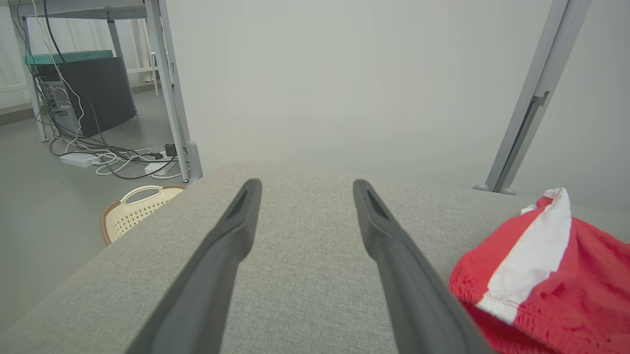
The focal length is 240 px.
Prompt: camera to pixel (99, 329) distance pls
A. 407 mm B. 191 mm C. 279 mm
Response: B

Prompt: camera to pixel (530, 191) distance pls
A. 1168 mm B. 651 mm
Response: B

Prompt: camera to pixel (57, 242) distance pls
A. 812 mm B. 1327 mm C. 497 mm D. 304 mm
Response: A

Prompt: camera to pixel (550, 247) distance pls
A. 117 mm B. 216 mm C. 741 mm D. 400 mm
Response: B

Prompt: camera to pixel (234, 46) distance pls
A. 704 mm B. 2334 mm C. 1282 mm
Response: A

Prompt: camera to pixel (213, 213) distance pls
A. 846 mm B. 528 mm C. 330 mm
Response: C

